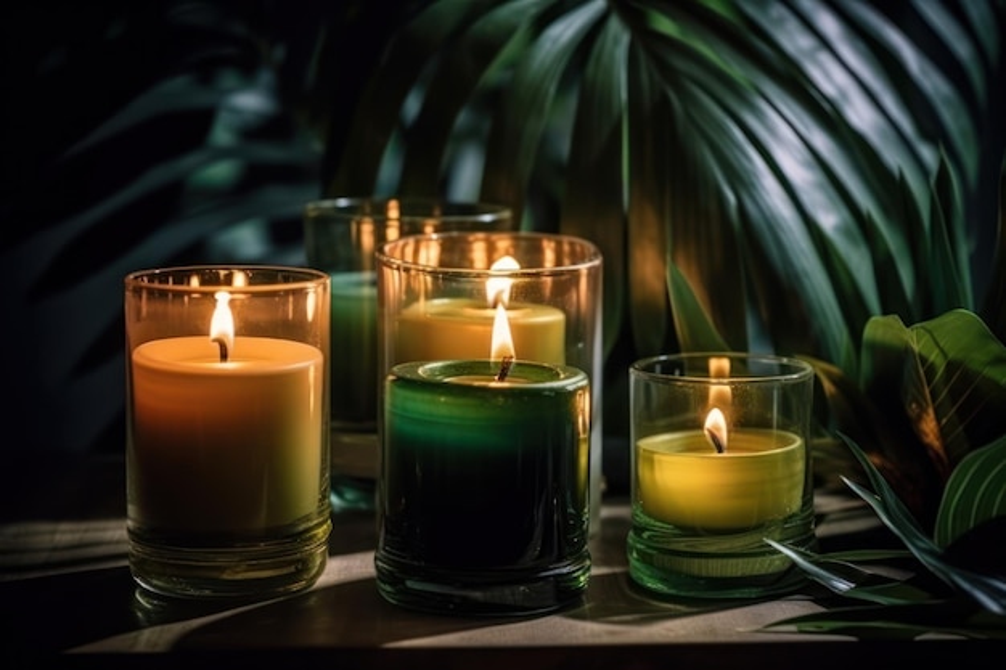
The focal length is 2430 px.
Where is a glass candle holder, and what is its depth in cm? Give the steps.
Position in the image: (489, 420)
Endpoints: (482, 612), (492, 233)
Span in the image = √((492 - 482)² + (612 - 233)²) = 379 px
True span ≈ 13.4 cm
Distance from the camera = focal length · true span / span in the image = 2430 · 13.4 / 379 = 85.9 cm
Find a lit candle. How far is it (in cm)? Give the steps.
Position in the image: (487, 463)
Endpoints: (458, 579), (500, 306)
Span in the image = √((500 - 458)² + (579 - 306)²) = 276 px
True span ≈ 9.7 cm
Distance from the camera = focal length · true span / span in the image = 2430 · 9.7 / 276 = 85.4 cm
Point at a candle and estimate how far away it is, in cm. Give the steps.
Position in the image: (225, 434)
Endpoints: (147, 527), (302, 343)
Span in the image = √((302 - 147)² + (527 - 343)²) = 241 px
True span ≈ 8.6 cm
Distance from the camera = focal length · true span / span in the image = 2430 · 8.6 / 241 = 86.7 cm
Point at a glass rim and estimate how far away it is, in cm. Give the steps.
Position in the image: (489, 235)
Endpoints: (375, 253), (601, 256)
Span in the image = √((601 - 375)² + (256 - 253)²) = 226 px
True span ≈ 8.8 cm
Distance from the camera = focal length · true span / span in the image = 2430 · 8.8 / 226 = 94.6 cm
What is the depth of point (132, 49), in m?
1.15
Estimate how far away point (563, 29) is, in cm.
112.1
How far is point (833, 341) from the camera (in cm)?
106.2
